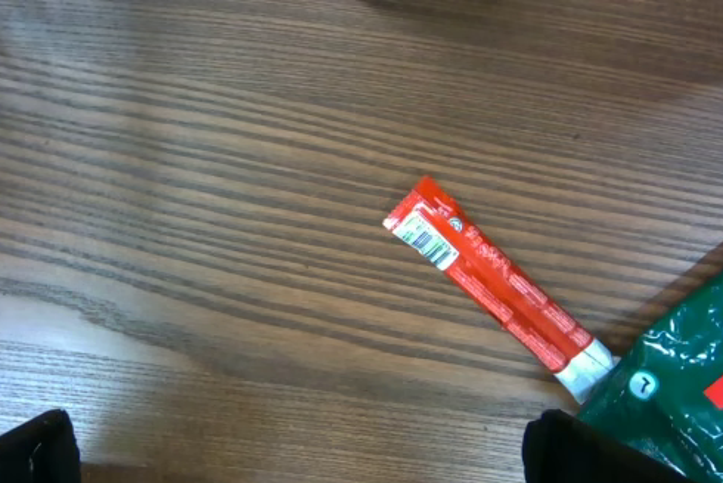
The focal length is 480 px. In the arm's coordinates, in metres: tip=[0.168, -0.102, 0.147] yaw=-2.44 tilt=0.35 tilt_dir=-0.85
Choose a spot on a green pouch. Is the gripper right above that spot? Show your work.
Green pouch: at (683, 401)
Spot straight below the gripper: (309, 299)
Offset right in the picture ≈ 0.197 m
Offset up in the picture ≈ -0.049 m
Picture right, in the arm's axes = (cos(yaw), sin(yaw)) = (cos(-2.44), sin(-2.44)) = (-0.764, -0.645)
Picture up, in the arm's axes = (-sin(yaw), cos(yaw)) = (0.645, -0.764)
Move = offset right × picture right + offset up × picture up = 0.197 × (-0.764, -0.645) + (-0.049) × (0.645, -0.764) = (-0.182, -0.090) m
New position = tip + move = (0.168, -0.102) + (-0.182, -0.090) = (-0.014, -0.192) m
Length of the move = √((-0.182)² + (-0.090)²) = 0.203 m
Lined up (within 0.02 m)? 0.203 ≥ 0.02, so no
